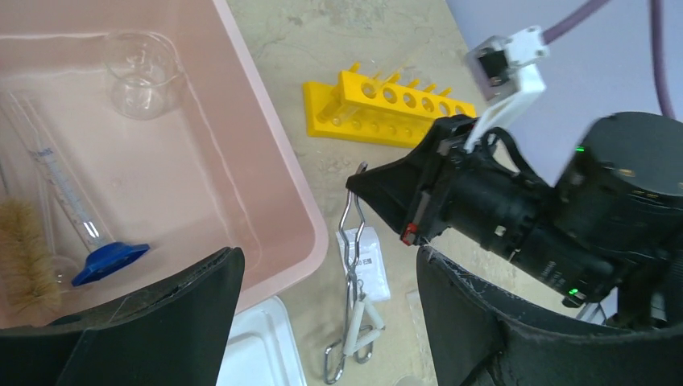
From the camera's point of view, does the brush near (x=24, y=257) need to move closer or farther to get to the packet near (x=367, y=264)?
Answer:
farther
Along the gripper's pointing axis, does a displacement of 20cm leave the fingertips short of the plane level with the measuring cylinder near (x=73, y=207)? Return a boolean.
Answer:
false
Centring the measuring cylinder near (x=73, y=207) horizontally in the frame: does it need to travel right or left?
Answer:
right
The packet near (x=367, y=264) stays put; if you carried the measuring cylinder near (x=73, y=207) there, would you move it right or left across the image?
Answer:
right
The packet near (x=367, y=264) stays where it is. Does the brush near (x=24, y=257) need to be moved left or right to reach it?
Answer:
right
